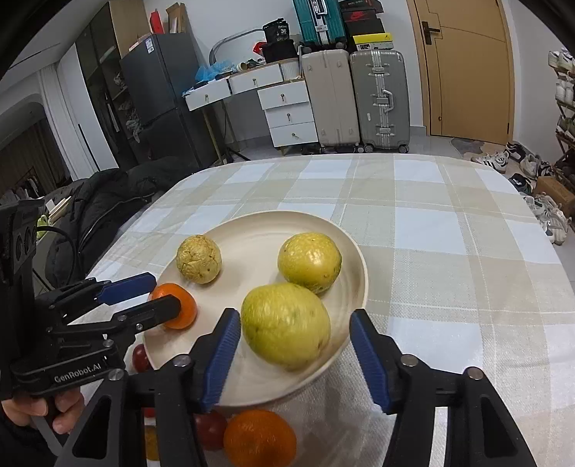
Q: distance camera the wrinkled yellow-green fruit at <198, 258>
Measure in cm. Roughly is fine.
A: 20 cm
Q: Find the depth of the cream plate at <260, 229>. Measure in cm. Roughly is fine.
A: 25 cm
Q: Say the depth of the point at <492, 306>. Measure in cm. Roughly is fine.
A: 13 cm
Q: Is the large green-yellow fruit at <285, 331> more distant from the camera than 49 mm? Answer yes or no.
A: yes
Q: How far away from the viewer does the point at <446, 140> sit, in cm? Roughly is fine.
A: 163 cm
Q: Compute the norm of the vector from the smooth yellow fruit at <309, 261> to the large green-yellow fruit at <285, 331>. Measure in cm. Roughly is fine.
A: 6 cm
